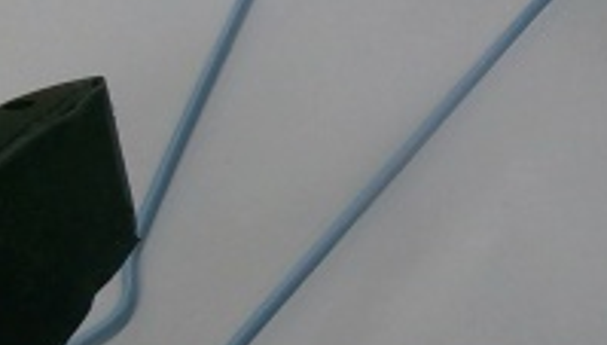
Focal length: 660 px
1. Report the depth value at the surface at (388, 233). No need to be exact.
It's about 9in away.
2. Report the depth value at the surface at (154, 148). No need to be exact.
It's about 10in away.
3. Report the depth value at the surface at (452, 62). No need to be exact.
It's about 10in away.
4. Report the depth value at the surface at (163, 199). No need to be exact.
It's about 10in away.
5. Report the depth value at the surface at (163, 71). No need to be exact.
It's about 11in away.
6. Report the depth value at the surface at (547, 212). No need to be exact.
It's about 9in away.
